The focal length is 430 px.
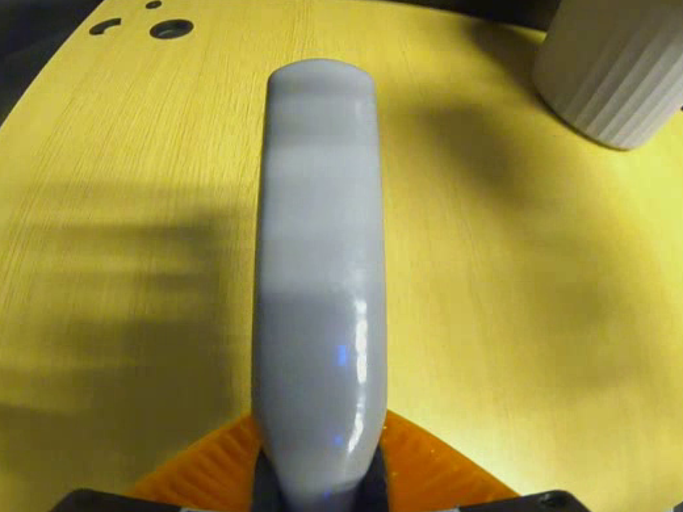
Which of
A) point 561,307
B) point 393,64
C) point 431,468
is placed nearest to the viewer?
point 431,468

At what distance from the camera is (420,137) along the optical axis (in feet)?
1.193

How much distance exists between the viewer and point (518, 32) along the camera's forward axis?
509 mm

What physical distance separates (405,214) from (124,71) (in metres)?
0.332

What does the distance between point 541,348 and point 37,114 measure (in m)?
0.511

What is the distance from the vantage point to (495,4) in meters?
0.473

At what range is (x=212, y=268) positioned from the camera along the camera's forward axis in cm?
27.6

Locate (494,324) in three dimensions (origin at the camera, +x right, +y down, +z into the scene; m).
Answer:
(0.110, 0.058, 0.286)

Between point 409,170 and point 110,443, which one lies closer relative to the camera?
point 110,443

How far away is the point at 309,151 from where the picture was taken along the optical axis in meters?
0.120

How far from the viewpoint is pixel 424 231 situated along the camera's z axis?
31.6 cm

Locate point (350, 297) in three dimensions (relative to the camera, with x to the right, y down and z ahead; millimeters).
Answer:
(2, 13, 111)

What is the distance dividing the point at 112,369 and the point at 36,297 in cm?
8.7

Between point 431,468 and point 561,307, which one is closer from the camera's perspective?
point 431,468

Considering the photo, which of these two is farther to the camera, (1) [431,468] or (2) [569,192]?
(2) [569,192]

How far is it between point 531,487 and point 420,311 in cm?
17.1

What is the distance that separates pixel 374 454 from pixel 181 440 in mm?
166

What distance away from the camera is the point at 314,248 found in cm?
11.4

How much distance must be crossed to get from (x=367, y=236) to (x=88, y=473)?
0.246 meters

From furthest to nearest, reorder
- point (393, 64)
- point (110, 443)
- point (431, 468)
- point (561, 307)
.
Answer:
point (393, 64)
point (561, 307)
point (110, 443)
point (431, 468)

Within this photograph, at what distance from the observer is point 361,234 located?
4.59 inches

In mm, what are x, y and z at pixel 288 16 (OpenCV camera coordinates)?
(-64, -334, 437)

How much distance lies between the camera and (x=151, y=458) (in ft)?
0.690
